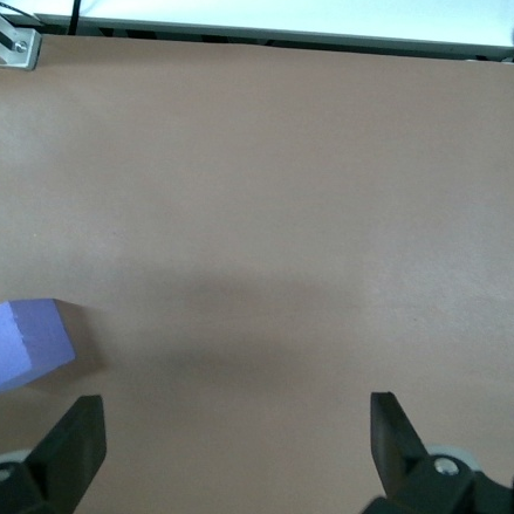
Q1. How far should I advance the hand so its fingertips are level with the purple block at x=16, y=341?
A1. Around 7.2in.

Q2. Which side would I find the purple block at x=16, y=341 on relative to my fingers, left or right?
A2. Left.

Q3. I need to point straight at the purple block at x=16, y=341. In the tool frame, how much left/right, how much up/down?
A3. 7.2in to the left / 1.7in down.

